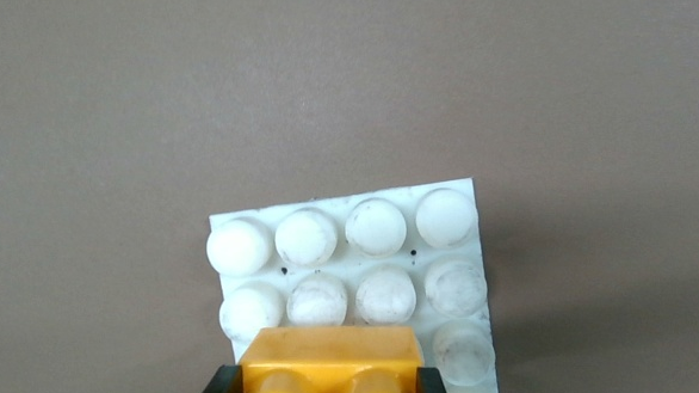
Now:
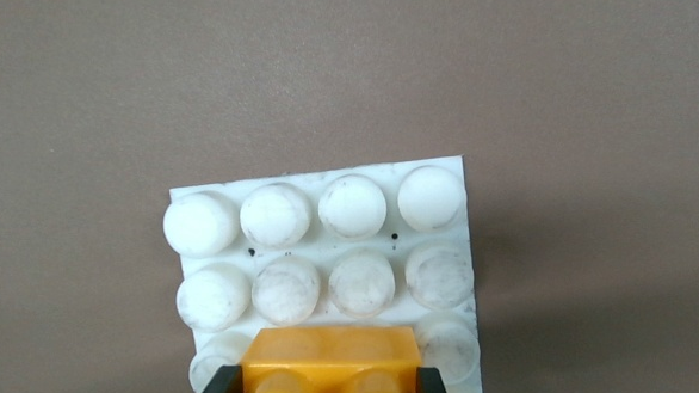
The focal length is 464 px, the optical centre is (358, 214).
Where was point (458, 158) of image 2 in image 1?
[469, 180]
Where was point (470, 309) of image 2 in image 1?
[484, 317]
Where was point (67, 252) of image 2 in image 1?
[117, 275]
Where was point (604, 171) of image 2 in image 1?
[602, 187]
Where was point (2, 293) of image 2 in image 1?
[59, 314]
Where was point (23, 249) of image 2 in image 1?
[77, 273]
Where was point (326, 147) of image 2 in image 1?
[349, 174]
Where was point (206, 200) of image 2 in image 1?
[245, 225]
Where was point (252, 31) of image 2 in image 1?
[280, 73]
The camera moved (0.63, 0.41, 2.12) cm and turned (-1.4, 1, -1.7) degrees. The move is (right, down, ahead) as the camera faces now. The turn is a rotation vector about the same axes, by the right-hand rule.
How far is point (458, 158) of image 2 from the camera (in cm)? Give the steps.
Same point in image 1: (469, 180)
Lens distortion: small
Without the rotation = (469, 180) rotated by (1.4, -1, 1.7) degrees = (462, 172)
Parallax in y = 172 - 158 = 14 px
Pixels from centre = 172 - 214 = -42 px
Depth = (focal length * move down - pixels from centre * move ahead) / parallax = (464 * 0.41 - (-42) * 2.12) / 14 = (190.24 - (-89.04)) / 14 = 279.28 / 14 = 19.9 cm
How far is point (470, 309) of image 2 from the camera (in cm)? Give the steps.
Same point in image 1: (484, 317)
Lens distortion: small
Without the rotation = (484, 317) rotated by (1.4, -1, 1.7) degrees = (472, 308)
Parallax in x = 472 - 470 = 2 px, too small to triangulate
Depth ~ 19.3 cm
